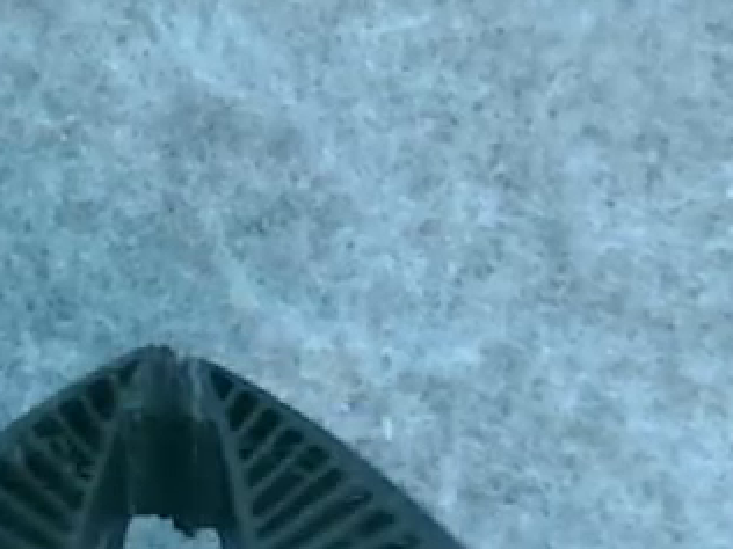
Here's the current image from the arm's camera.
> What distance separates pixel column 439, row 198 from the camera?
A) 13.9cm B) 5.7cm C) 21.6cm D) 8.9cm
A)
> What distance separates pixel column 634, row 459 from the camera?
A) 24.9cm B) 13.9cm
B)
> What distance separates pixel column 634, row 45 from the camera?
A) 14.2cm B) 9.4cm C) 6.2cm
A)
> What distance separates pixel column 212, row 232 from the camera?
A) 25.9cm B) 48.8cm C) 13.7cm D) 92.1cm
C)
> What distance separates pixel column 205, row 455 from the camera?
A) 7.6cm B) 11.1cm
B)
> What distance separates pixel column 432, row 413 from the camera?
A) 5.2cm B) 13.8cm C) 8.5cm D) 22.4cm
B)
